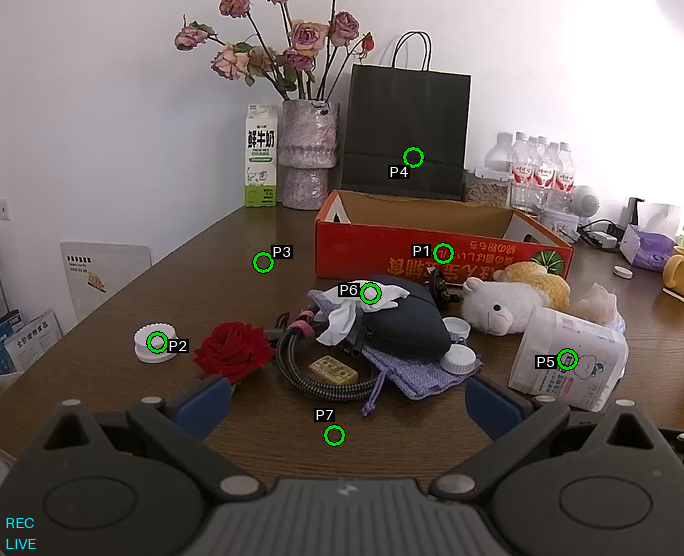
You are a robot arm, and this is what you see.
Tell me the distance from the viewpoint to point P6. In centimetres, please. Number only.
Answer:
27.9
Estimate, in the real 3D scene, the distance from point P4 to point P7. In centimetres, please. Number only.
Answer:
63.6
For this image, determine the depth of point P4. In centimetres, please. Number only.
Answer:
72.8
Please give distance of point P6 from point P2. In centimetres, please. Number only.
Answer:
17.8
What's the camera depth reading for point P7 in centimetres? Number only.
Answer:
21.8
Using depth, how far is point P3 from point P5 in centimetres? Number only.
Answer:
38.3
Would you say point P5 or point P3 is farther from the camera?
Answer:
point P3
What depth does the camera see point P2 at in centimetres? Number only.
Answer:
27.2
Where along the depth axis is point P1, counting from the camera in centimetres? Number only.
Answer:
40.5
